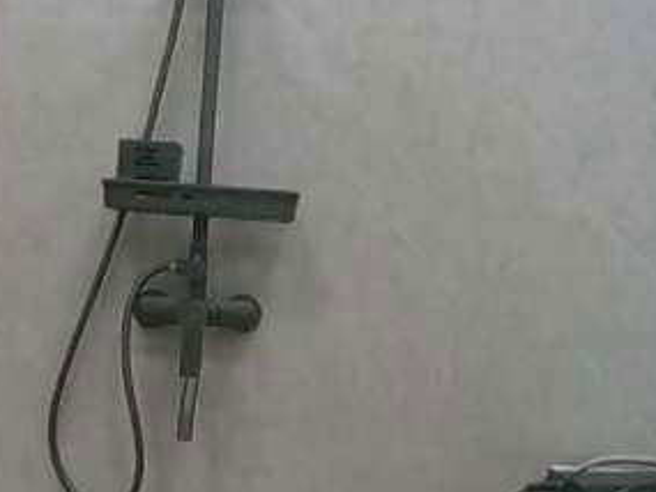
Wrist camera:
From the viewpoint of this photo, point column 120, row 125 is 1.4 m away.
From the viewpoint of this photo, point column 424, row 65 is 1.4 m away.
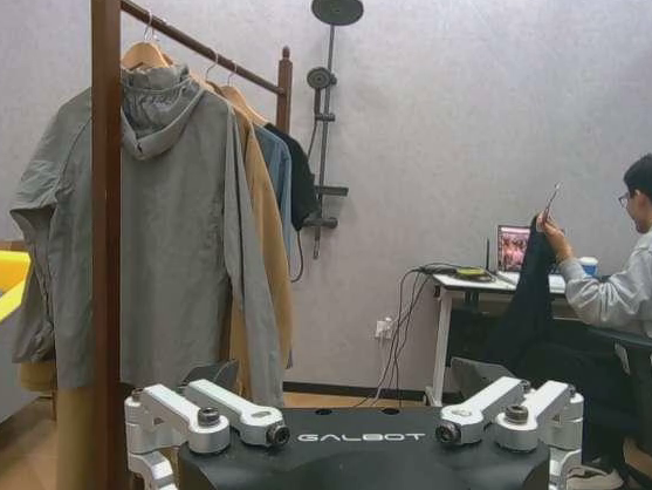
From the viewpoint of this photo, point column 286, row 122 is 1.5 m away.
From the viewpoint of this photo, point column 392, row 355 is 2.4 m away.
